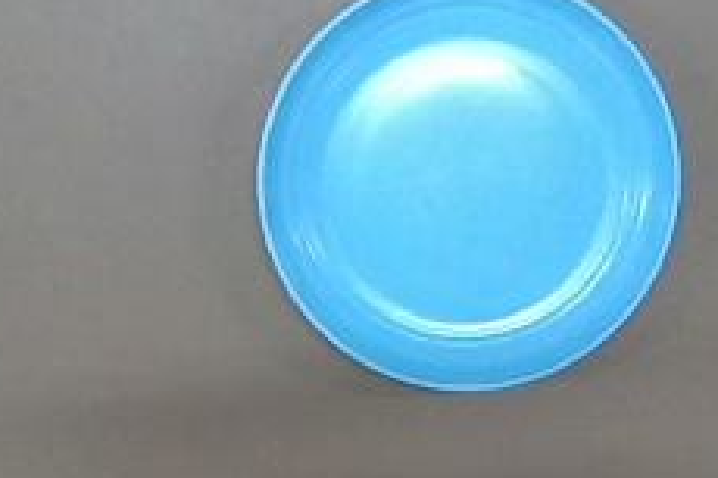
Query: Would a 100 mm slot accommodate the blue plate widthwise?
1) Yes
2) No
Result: 2
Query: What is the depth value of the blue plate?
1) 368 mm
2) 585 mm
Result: 2
